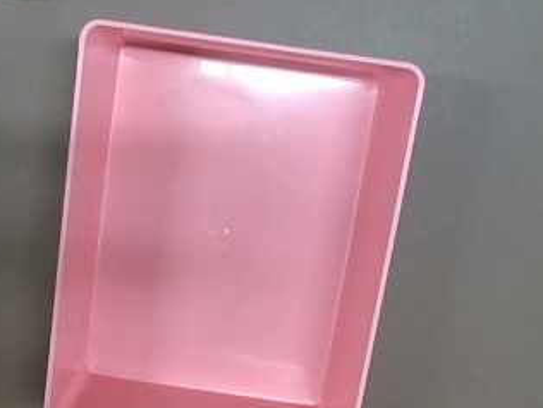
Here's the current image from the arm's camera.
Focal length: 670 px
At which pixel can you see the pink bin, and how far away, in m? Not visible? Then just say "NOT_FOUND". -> (67,253), 0.49 m
